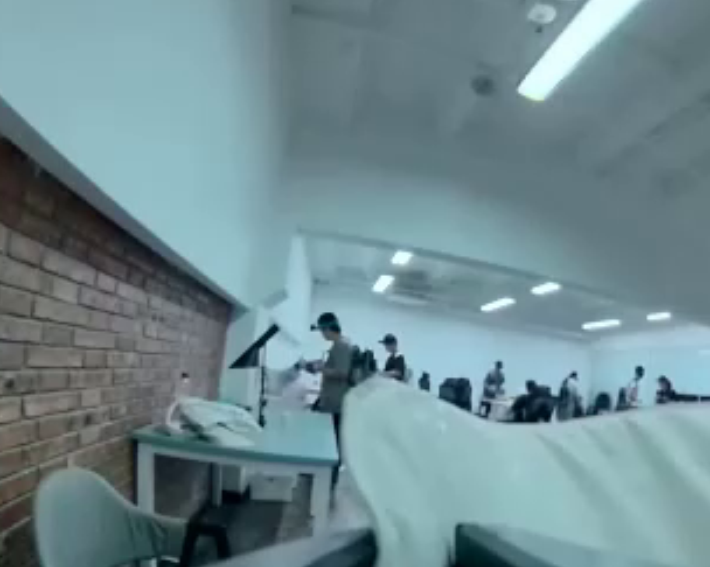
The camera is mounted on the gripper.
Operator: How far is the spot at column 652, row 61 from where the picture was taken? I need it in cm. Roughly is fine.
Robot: About 177 centimeters
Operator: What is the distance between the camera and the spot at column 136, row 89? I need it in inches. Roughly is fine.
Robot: About 32 inches
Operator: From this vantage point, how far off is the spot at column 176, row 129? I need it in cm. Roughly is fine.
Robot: About 108 centimeters
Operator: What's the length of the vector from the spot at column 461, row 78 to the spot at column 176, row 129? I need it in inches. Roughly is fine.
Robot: About 81 inches
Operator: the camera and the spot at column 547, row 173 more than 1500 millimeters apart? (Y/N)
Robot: Y
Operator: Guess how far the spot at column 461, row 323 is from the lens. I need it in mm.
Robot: About 5918 millimeters
